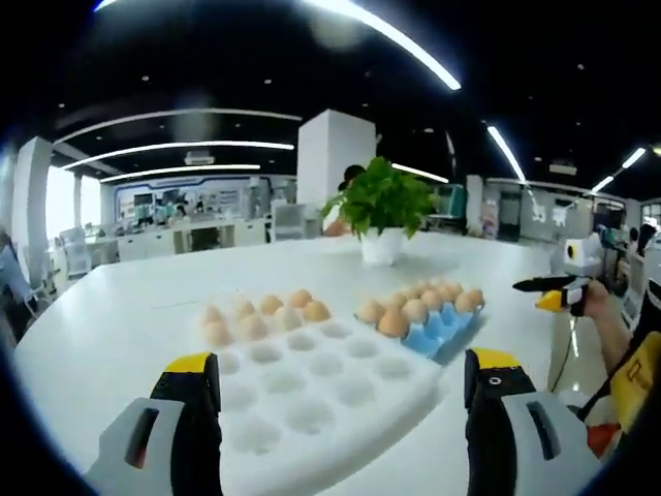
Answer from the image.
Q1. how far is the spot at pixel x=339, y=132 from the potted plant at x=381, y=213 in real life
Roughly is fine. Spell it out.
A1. Three hundred twenty-one centimetres

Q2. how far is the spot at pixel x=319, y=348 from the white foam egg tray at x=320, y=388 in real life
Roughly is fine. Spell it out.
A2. Six centimetres

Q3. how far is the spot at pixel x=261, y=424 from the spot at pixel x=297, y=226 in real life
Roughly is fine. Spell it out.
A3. Two hundred ninety-seven centimetres

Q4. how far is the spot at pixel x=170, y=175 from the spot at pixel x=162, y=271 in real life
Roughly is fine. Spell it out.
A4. Five hundred fifty-three centimetres

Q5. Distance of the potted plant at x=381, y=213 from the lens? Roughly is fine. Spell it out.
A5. Sixty-three centimetres

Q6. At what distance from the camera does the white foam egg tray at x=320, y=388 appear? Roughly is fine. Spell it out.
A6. Nineteen centimetres

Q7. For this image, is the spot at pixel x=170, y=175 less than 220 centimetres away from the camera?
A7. No

